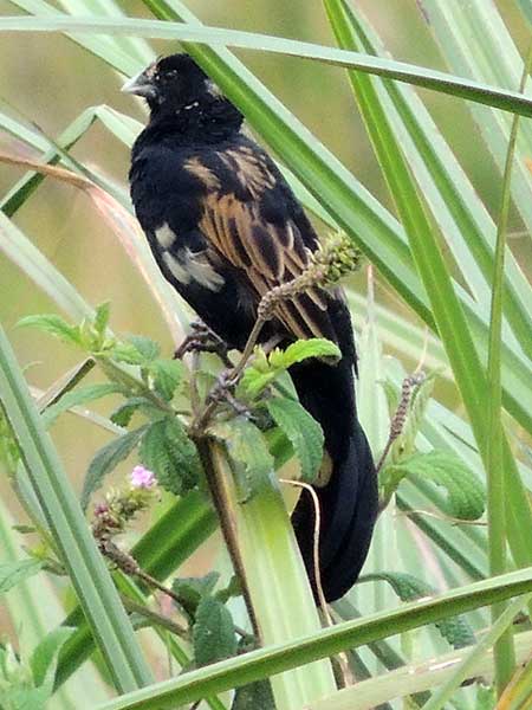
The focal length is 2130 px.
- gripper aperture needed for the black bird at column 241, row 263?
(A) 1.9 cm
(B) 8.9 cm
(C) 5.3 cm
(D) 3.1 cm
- C
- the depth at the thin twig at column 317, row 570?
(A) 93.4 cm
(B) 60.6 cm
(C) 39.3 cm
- B
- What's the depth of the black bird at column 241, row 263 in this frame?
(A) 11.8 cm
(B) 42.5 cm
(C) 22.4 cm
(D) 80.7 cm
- D
